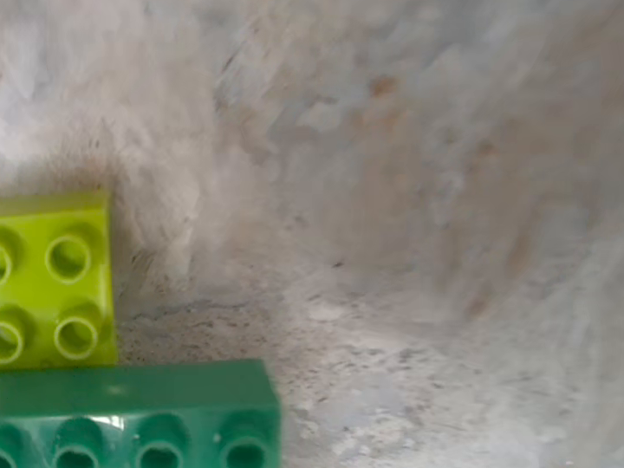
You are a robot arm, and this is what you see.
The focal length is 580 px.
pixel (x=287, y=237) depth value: 6 in.
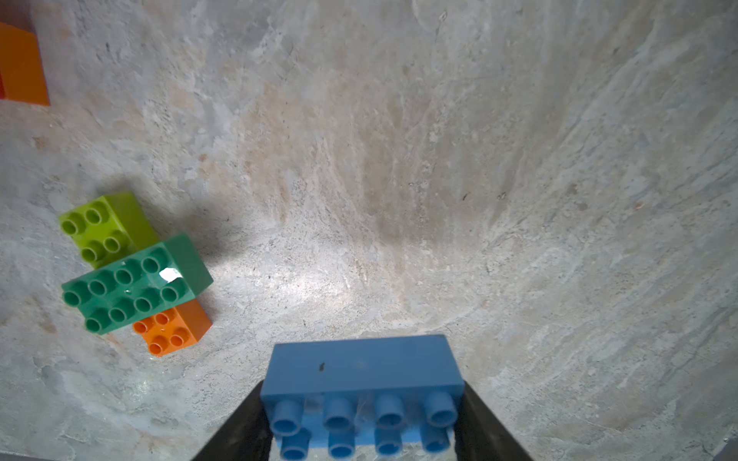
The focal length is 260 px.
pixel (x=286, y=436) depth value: 3 in.
